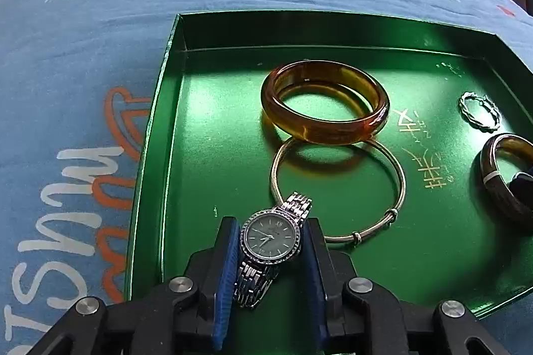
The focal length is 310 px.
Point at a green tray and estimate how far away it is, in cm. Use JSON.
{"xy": [211, 141], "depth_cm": 17.1}
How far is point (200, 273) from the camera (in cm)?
8.4
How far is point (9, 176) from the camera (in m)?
0.147
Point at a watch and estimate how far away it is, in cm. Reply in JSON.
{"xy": [272, 232], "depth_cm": 11.5}
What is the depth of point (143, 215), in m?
0.112
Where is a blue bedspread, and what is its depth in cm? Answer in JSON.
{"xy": [75, 55], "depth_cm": 23.1}
